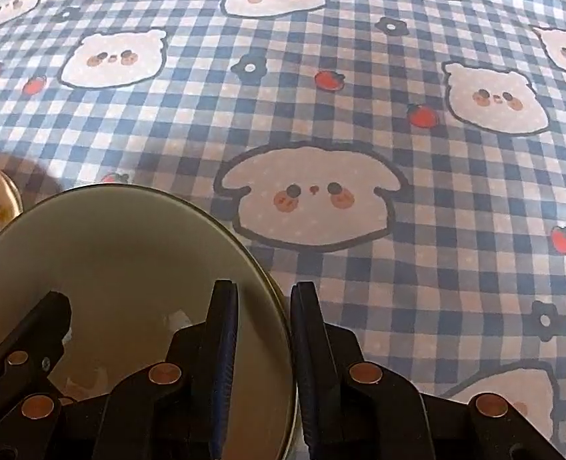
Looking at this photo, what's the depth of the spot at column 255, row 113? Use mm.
292 mm
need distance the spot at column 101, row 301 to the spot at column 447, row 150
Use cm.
25.0 cm
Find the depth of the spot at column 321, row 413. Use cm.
7.3 cm
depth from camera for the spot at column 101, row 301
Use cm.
13.4 cm
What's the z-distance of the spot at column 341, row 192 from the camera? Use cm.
26.5 cm
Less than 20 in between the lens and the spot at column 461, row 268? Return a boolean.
true
